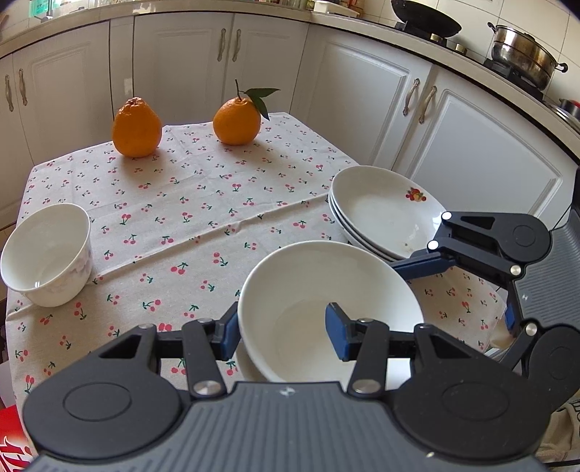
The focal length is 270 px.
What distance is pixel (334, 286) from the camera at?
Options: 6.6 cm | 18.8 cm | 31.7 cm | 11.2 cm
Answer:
18.8 cm
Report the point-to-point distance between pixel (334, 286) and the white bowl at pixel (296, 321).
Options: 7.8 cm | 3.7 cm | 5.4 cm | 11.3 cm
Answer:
3.7 cm
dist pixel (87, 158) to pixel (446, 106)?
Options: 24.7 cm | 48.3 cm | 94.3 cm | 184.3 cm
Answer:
94.3 cm
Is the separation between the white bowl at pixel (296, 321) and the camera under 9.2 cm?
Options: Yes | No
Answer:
No
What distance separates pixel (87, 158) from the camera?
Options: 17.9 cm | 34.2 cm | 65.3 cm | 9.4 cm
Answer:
34.2 cm
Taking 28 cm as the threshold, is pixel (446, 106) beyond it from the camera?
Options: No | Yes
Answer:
Yes
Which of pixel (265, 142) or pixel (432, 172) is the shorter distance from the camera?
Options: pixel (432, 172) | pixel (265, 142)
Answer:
pixel (265, 142)
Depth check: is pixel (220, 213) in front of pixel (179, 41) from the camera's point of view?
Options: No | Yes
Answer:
Yes
